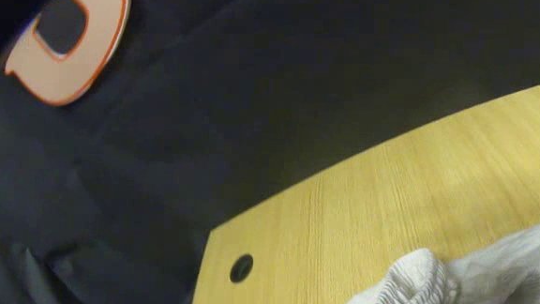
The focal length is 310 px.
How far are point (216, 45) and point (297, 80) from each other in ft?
0.42

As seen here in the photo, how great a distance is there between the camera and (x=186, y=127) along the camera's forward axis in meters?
0.46

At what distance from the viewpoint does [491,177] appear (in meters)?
0.25

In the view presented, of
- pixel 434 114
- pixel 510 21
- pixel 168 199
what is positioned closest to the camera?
pixel 510 21

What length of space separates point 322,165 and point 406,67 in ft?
0.75

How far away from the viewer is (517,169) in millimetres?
235

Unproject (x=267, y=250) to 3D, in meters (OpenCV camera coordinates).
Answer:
(-0.009, 0.164, 0.432)

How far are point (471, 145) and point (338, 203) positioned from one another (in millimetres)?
197

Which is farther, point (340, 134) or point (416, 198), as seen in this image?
point (340, 134)

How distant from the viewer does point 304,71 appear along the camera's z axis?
0.40 m

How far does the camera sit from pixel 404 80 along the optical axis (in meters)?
0.39

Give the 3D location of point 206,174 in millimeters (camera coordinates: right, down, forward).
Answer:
(-112, 37, 523)

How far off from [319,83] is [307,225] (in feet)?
0.73

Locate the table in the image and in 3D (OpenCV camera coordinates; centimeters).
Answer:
(445, 174), at (20.0, 2.4, 30.3)

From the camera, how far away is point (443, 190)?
28.6 centimetres

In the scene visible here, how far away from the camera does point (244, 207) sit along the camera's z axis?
0.58m

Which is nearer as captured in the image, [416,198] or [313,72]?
[416,198]

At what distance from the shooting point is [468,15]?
1.008ft
